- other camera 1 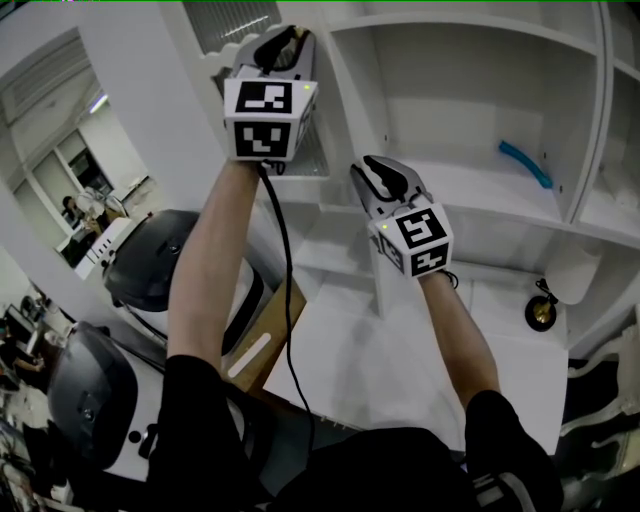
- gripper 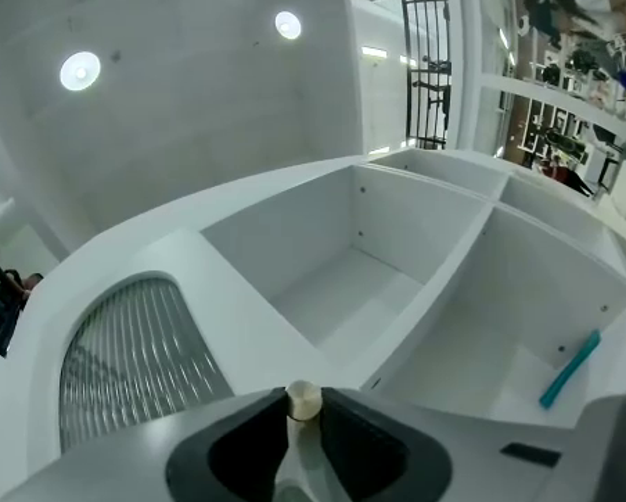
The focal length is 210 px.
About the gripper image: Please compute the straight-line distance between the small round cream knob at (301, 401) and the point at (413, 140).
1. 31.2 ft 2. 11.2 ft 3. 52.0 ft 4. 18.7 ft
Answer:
4
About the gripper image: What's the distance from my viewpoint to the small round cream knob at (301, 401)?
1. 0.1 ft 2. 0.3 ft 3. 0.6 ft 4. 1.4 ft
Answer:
2
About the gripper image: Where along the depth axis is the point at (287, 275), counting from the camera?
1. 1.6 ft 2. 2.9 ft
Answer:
1
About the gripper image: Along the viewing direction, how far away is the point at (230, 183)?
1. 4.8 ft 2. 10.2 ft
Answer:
1
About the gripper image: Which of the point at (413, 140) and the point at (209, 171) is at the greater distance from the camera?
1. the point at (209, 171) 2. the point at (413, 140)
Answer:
2
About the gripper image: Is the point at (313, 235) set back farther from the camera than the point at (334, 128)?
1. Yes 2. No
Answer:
2
